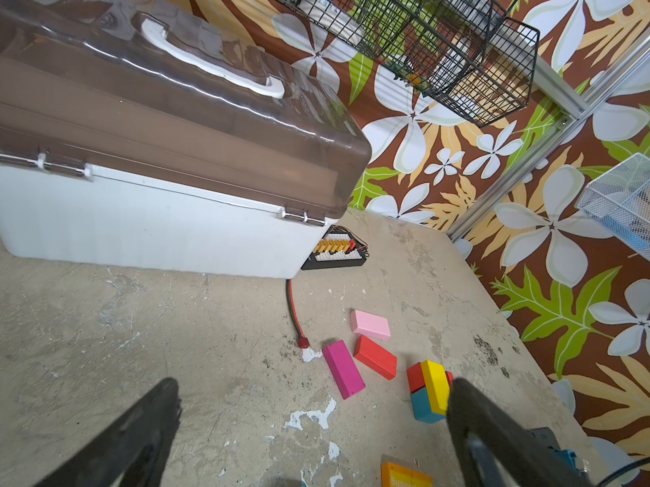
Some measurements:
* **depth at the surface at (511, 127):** 65.7 cm
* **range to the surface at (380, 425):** 33.6 cm
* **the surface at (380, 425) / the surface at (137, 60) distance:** 40.7 cm
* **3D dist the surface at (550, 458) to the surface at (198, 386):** 28.1 cm
